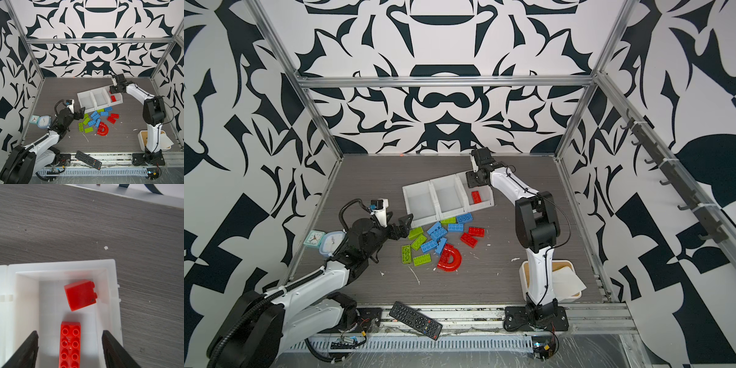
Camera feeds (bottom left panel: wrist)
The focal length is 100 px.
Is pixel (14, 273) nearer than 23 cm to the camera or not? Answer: yes
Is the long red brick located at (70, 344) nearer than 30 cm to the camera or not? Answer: yes
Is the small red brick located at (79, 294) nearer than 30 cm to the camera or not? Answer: yes
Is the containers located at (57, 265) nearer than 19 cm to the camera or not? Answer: yes
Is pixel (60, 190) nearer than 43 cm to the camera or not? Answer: yes
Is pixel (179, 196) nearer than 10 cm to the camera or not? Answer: no
